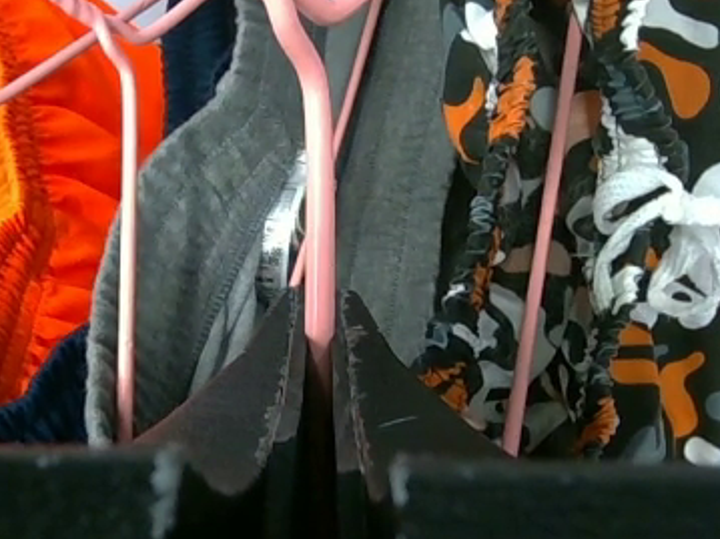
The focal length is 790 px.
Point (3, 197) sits 35.8 cm from the camera.
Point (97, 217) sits 40.0 cm from the camera.
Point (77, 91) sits 41.1 cm from the camera.
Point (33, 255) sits 36.2 cm from the camera.
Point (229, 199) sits 27.5 cm from the camera.
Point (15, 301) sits 34.9 cm from the camera.
